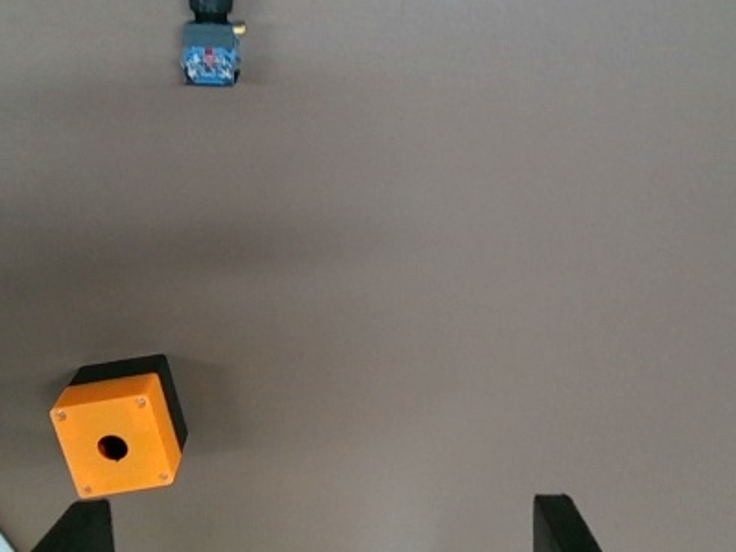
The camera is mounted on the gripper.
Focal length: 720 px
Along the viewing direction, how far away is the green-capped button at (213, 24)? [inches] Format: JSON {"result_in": 18.2}
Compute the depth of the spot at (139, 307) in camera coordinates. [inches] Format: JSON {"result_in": 21.9}
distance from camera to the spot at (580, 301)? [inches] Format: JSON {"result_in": 22.5}
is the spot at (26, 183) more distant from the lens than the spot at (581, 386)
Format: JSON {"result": false}
